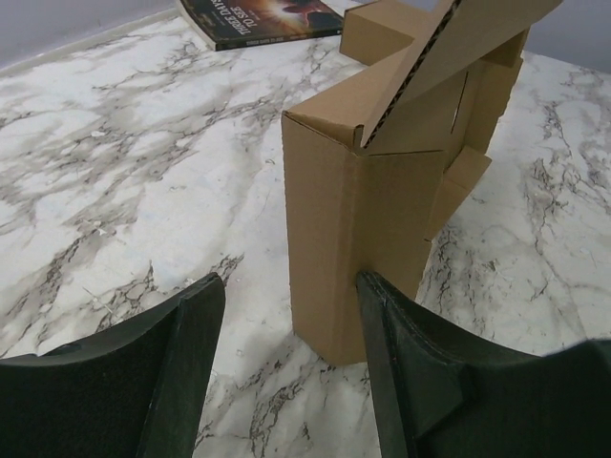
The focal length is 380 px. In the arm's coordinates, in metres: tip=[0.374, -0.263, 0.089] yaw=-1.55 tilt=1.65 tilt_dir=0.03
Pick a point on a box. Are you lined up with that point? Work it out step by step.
Box: pixel (385, 150)
Where the gripper would land if it went straight down: (285, 364)
Error right in the picture ≈ 0.028 m
Error up in the picture ≈ 0.015 m
Picture right, in the arm's axes = (cos(yaw), sin(yaw)) = (cos(-1.55), sin(-1.55)) = (0.021, -1.000)
Picture up, in the arm's axes = (-sin(yaw), cos(yaw)) = (1.000, 0.021)
Move = error right × picture right + error up × picture up = 0.028 × (0.021, -1.000) + 0.015 × (1.000, 0.021) = (0.016, -0.028) m
Target = tip + move = (0.374, -0.263) + (0.016, -0.028) = (0.390, -0.291) m
Distance to move = √(0.016² + (-0.028)²) = 0.032 m
Lined up (within 0.02 m)? 0.032 ≥ 0.02, so no
